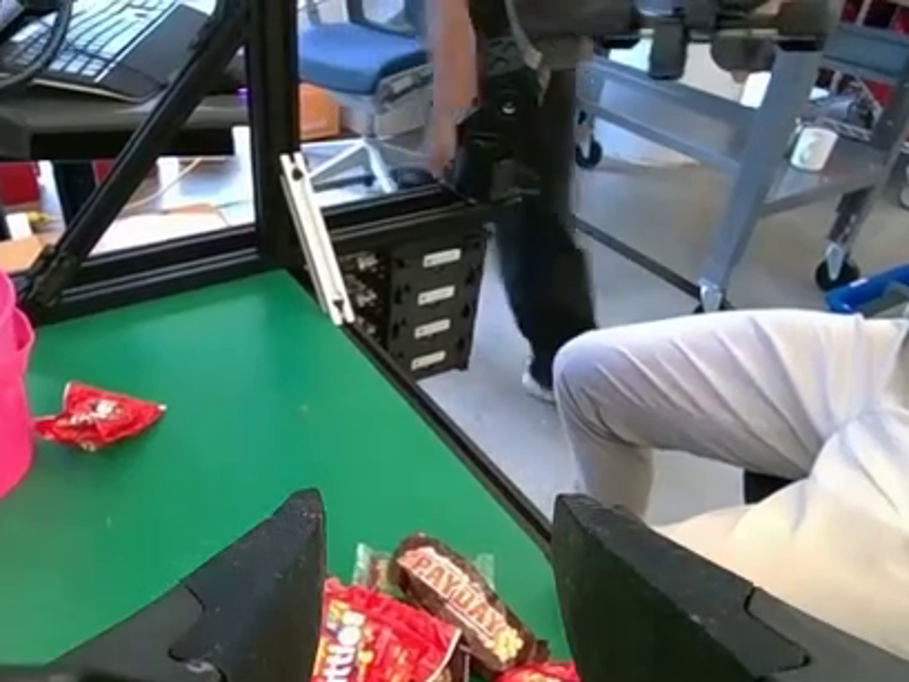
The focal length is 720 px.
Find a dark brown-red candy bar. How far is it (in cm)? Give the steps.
Position in the image: (441, 580)
Edges: (403, 542), (517, 664)
Apparent span = √((517 − 403)² + (664 − 542)²) = 167 px
True span ≈ 8.4 cm
Distance = focal length × true span / apparent span = 720 × 8.4 / 167 = 36.2 cm
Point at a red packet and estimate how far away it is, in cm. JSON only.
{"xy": [105, 418], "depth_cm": 48.5}
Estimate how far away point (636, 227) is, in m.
2.548
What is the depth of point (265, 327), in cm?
60.4
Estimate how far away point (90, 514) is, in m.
0.442
